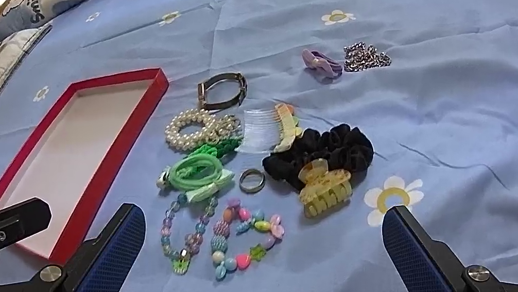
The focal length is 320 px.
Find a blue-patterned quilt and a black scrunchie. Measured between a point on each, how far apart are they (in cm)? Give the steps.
Blue-patterned quilt: pixel (513, 119), depth ~ 23.0 cm
Black scrunchie: pixel (345, 147), depth ~ 24.6 cm
Offset across the image ~ 17.2 cm
Depth offset = 24.6 - 23.0 = 1.6 cm
Straight-line distance = sqrt(offset across the image**2 + depth offset**2) = sqrt(17.2**2 + 1.6**2) = 17.3 cm
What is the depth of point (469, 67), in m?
0.28
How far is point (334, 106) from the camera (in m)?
0.31
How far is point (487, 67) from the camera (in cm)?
27.0
